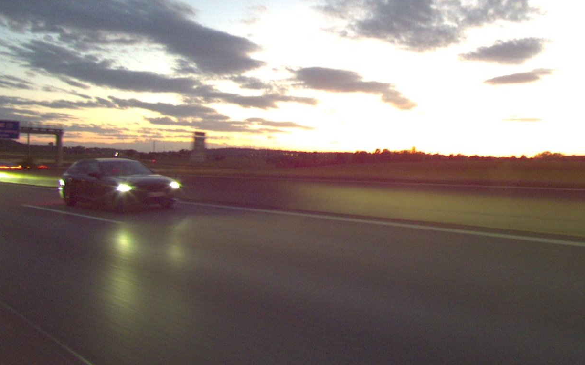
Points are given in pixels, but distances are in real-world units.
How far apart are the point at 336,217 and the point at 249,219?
2085 mm

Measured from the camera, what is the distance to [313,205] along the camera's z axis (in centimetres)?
1277

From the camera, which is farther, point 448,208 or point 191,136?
point 191,136

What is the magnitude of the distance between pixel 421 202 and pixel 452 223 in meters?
0.94

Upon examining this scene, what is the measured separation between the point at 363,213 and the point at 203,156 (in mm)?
44882

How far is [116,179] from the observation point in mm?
15415

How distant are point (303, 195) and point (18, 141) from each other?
3212 inches

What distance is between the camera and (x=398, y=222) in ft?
34.2

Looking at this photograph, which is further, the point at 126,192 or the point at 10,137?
the point at 10,137

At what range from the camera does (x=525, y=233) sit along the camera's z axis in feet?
28.3

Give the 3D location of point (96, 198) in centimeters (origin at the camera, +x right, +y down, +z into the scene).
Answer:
(-587, 46, 1492)

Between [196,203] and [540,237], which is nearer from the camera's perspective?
[540,237]

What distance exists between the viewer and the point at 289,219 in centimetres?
1136

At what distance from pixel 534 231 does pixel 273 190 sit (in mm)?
7435

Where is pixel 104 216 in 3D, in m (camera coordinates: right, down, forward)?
(-4.79, 0.84, 12.69)

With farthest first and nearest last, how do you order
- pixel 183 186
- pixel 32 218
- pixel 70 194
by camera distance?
pixel 183 186, pixel 70 194, pixel 32 218

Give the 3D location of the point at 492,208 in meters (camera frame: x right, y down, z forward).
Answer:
(4.01, 0.51, 9.36)

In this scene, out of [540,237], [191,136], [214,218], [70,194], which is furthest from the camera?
[191,136]

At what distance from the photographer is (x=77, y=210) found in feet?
47.5

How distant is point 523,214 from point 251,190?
26.8 ft

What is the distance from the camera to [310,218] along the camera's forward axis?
11.5m

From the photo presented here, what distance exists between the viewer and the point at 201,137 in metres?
54.2

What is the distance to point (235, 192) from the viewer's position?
50.5ft
